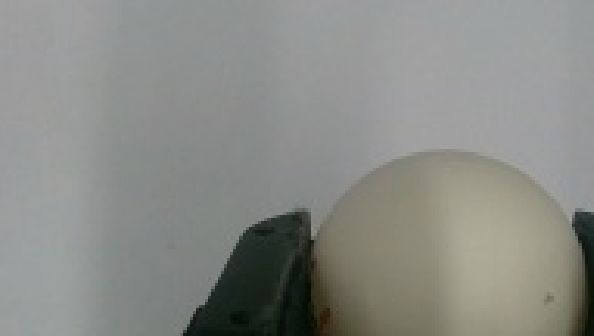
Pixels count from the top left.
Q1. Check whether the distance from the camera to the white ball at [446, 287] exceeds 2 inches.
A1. Yes.

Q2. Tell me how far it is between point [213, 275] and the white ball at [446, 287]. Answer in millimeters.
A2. 206

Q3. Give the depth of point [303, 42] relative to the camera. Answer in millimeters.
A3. 274

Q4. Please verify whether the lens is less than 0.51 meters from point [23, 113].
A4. Yes.

